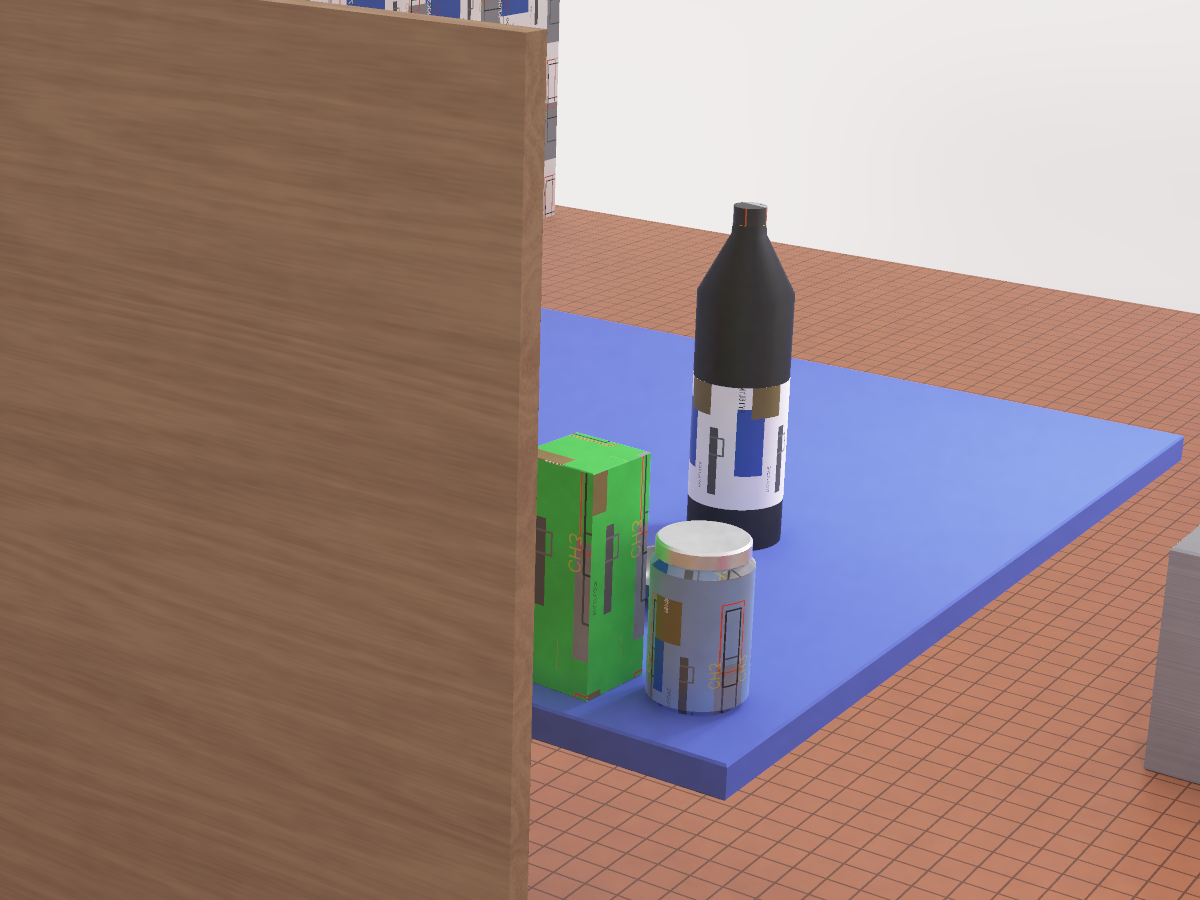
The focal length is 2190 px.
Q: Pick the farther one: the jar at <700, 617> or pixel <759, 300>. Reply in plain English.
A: Pixel <759, 300> sits farther back.
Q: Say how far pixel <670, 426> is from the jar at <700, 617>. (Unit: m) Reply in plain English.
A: Somewhere around 0.73 m.
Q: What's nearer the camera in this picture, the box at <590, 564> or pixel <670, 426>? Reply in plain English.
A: That's the box at <590, 564>.
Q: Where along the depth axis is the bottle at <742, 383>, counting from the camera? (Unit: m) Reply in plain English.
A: Its depth is about 1.94 m.
